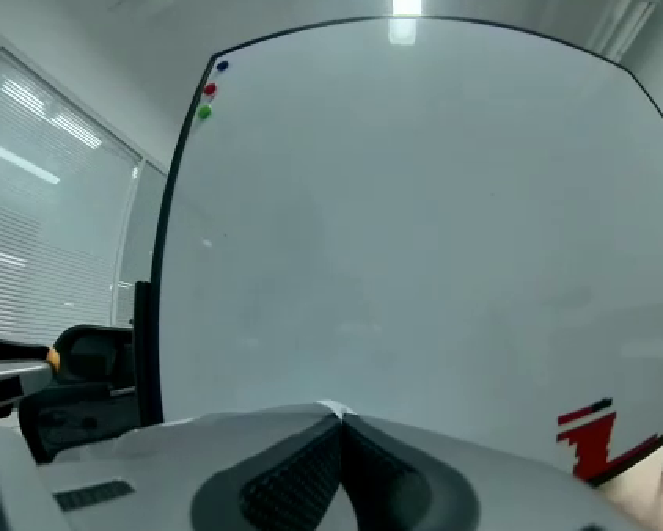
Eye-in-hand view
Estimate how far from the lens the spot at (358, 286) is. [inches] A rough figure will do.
9 inches
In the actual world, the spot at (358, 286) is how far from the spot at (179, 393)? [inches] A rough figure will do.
10 inches
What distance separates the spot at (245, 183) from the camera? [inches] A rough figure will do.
12 inches
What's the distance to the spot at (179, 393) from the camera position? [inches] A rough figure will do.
9 inches
